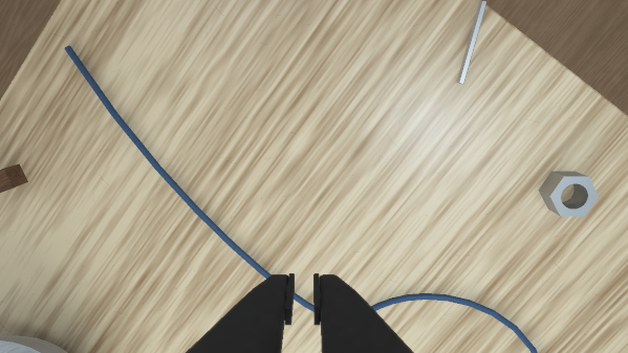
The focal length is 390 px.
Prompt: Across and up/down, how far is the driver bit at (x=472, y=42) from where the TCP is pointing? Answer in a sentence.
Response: Jog 0.150 metres to the right and 0.104 metres up.

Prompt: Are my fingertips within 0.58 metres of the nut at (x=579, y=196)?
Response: Yep.

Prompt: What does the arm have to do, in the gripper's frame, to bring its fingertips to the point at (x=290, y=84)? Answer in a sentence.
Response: Move the gripper 0.018 metres to the left, 0.065 metres up and 0.261 metres forward.

